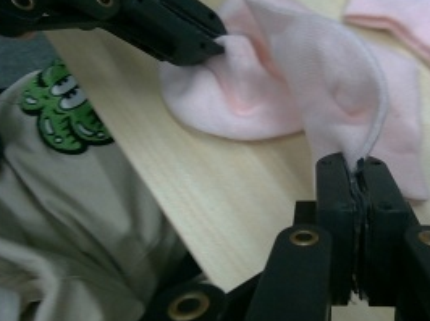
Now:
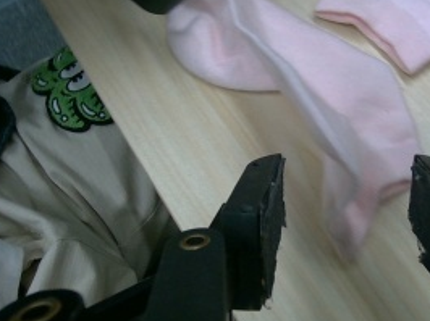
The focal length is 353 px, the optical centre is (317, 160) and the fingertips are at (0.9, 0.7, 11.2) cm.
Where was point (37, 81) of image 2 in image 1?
[26, 99]
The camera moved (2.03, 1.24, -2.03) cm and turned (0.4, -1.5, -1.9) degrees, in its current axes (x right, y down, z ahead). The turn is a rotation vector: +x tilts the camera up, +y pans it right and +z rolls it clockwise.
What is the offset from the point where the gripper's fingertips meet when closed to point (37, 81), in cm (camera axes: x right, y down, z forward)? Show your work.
Match in image 1: (26, 99)
Lens distortion: small
Corrected for the turn = (26, 99) rotated by (-0.4, 1.5, 1.9) degrees = (44, 94)
Shift in y = 94 − 81 = 13 px
Pixels from centre = 94 − 160 = -66 px
Depth = (focal length × move down − pixels from centre × move ahead) ÷ shift = (353 × 1.24 − (-66) × (-2.03)) ÷ 13 = (437.72 − 133.98) ÷ 13 = 303.74 ÷ 13 = 23.4 cm
Right of the camera ≈ -18.8 cm
Down from the camera ≈ -5.3 cm
Offset = (right, down, depth) − fingertips = (-18.8, -5.3, 23.4) − (0.9, 0.7, 11.2) = (-19.7, -6.0, 12.2) cm
Is that point where the fingertips would close? no
